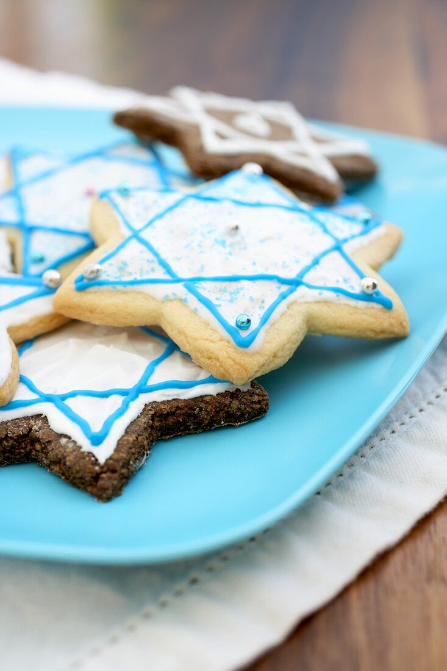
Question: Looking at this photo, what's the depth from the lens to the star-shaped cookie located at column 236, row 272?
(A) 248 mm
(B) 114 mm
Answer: (A)

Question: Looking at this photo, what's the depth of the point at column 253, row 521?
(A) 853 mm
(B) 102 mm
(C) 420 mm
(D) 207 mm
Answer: (D)

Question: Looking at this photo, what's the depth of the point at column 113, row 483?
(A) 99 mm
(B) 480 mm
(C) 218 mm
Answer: (C)

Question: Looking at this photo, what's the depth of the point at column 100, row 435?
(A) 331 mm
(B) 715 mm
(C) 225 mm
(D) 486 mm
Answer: (C)

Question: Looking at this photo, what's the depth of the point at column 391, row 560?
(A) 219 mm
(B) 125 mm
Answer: (A)

